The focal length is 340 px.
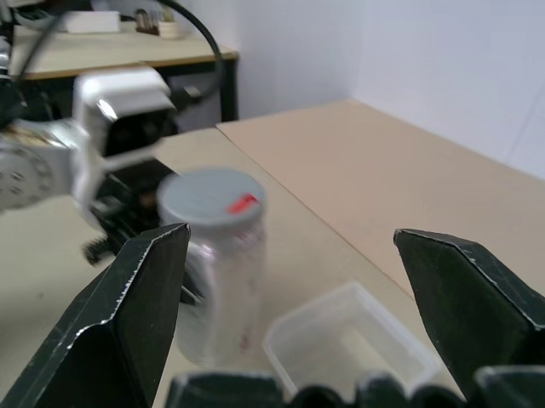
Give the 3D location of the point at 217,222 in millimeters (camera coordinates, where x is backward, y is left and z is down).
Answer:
(-161, 24, 9)

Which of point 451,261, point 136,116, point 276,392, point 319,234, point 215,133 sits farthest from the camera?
point 215,133

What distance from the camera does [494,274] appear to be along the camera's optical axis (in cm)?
6.6

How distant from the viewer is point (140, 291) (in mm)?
66

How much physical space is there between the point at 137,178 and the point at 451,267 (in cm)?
18.7

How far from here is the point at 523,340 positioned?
2.30 inches

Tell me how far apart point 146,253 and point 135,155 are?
15.3cm

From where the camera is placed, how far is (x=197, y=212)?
0.548 feet

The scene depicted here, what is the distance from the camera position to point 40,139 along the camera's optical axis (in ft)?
0.79

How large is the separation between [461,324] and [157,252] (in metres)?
0.07

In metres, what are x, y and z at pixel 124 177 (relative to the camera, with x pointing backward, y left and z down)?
(-0.211, 0.090, -0.017)

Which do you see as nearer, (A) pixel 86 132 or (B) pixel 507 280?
(B) pixel 507 280

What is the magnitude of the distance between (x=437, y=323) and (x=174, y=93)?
0.19 m

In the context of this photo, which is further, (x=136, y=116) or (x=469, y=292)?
(x=136, y=116)

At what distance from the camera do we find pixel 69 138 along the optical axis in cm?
24.6

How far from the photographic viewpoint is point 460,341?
0.240 feet

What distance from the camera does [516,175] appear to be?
0.61m

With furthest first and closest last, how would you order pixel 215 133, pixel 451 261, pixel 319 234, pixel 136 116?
pixel 215 133
pixel 319 234
pixel 136 116
pixel 451 261

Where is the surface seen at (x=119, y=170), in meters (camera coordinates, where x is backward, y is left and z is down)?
(-0.215, 0.095, -0.022)

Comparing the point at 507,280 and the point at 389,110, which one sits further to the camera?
the point at 389,110

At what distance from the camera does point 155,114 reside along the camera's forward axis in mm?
187

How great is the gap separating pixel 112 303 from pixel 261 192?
13.1cm

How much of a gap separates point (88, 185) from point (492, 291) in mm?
217
